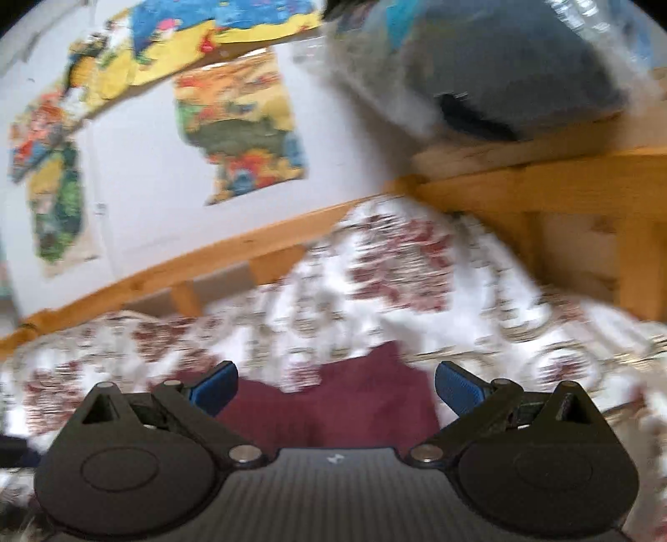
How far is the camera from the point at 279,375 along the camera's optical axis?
0.38 meters

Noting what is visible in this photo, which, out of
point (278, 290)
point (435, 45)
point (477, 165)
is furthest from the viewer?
point (278, 290)

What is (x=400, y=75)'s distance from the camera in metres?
0.34

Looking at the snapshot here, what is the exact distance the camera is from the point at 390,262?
1.401ft

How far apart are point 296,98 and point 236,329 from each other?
1.774 feet

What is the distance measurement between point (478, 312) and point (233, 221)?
1.857 ft

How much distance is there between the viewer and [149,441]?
0.06m

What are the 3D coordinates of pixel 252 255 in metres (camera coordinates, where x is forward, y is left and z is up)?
(0.632, 0.181, 0.074)

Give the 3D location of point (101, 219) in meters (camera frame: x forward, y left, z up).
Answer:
(0.631, 0.626, 0.190)

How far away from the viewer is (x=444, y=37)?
0.21 meters

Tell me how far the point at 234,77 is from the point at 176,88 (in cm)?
15.7

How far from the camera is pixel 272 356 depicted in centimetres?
41.3

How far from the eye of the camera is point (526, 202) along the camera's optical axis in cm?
30.2

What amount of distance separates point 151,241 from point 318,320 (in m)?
0.52

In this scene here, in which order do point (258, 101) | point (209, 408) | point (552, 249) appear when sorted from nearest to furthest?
point (209, 408), point (552, 249), point (258, 101)

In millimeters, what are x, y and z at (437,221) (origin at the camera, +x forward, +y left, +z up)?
(454, -153, 106)

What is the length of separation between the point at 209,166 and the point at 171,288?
0.976ft

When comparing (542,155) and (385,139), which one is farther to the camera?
(385,139)

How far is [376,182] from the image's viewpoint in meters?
0.69

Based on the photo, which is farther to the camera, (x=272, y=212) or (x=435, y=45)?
(x=272, y=212)

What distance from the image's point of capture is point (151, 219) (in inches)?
25.77

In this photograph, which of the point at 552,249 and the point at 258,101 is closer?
the point at 552,249

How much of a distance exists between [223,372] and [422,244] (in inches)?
14.51
